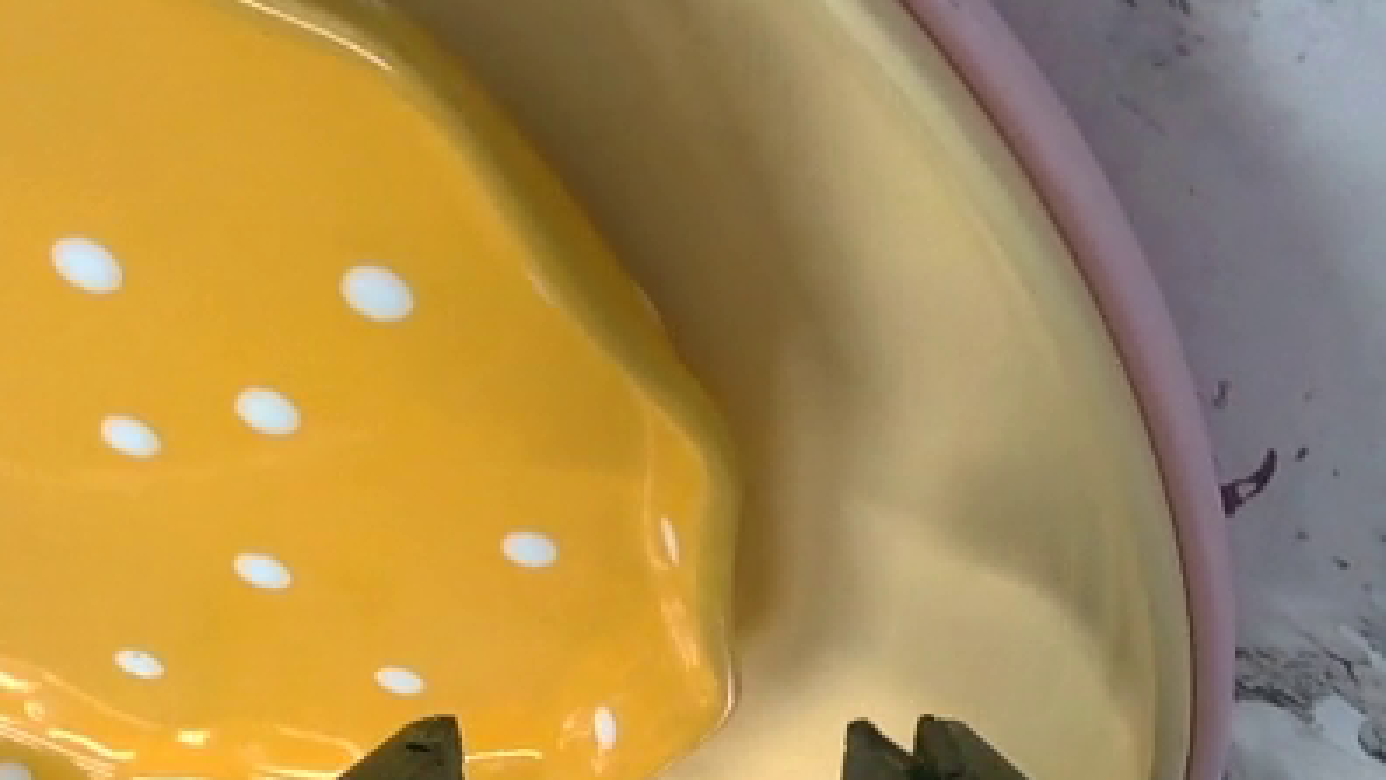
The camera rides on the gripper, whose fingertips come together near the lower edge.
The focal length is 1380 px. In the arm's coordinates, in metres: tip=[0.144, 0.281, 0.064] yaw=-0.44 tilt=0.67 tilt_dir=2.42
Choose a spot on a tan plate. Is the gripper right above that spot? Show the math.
Tan plate: pixel (957, 550)
Going straight down, the gripper lands at: (884, 558)
Error right in the image ~ 0.010 m
Error up in the image ~ 0.005 m
Image right, in the arm's axes = (cos(yaw), sin(yaw)) = (cos(-0.44), sin(-0.44)) = (0.905, -0.426)
Image up, in the arm's axes = (-sin(yaw), cos(yaw)) = (0.426, 0.905)
Move = error right * image right + error up * image up = 0.010 * (0.905, -0.426) + 0.005 * (0.426, 0.905) = (0.011, 0.000) m
Goal = tip + move = (0.144, 0.281) + (0.011, 0.000) = (0.155, 0.281) m
Distance to move = sqrt(0.011**2 + 0.000**2) = 0.011 m
Lined up (within 0.02 m)? 0.011 < 0.02, so yes
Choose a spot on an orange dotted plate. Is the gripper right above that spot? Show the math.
Orange dotted plate: pixel (141, 403)
Going straight down, the gripper lands at: (884, 558)
Error right in the image ~ -0.083 m
Error up in the image ~ 0.016 m
Image right, in the arm's axes = (cos(yaw), sin(yaw)) = (cos(-0.44), sin(-0.44)) = (0.905, -0.426)
Image up, in the arm's axes = (-sin(yaw), cos(yaw)) = (0.426, 0.905)
Move = error right * image right + error up * image up = -0.083 * (0.905, -0.426) + 0.016 * (0.426, 0.905) = (-0.068, 0.050) m
Goal = tip + move = (0.144, 0.281) + (-0.068, 0.050) = (0.076, 0.331) m
Distance to move = sqrt((-0.068)**2 + 0.050**2) = 0.084 m
Lined up (within 0.02 m)? 0.084 >= 0.02, so no
